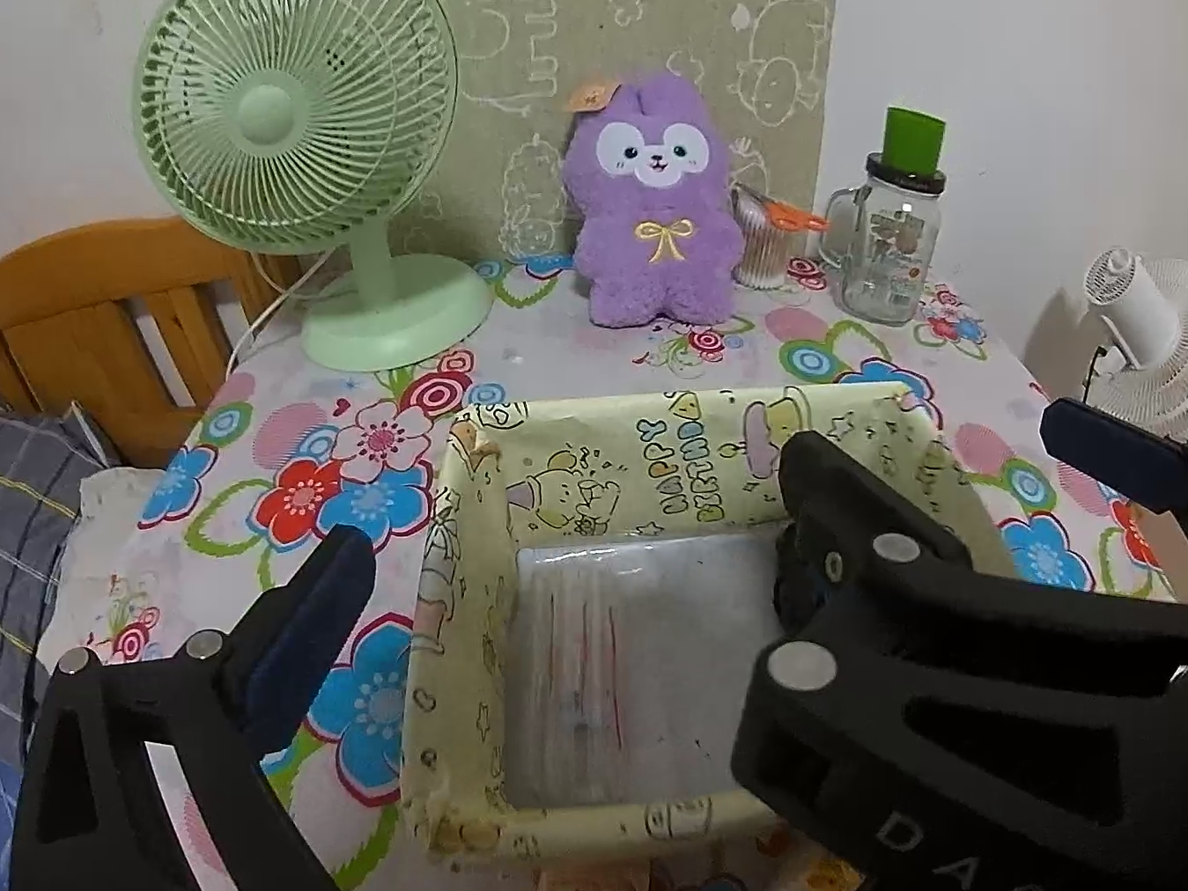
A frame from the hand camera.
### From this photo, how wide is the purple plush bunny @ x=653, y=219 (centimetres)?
12.9

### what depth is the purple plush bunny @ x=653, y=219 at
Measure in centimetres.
40.3

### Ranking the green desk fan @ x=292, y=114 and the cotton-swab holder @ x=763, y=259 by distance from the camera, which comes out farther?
cotton-swab holder

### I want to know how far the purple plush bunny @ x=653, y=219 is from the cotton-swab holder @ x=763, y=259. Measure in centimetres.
13.0

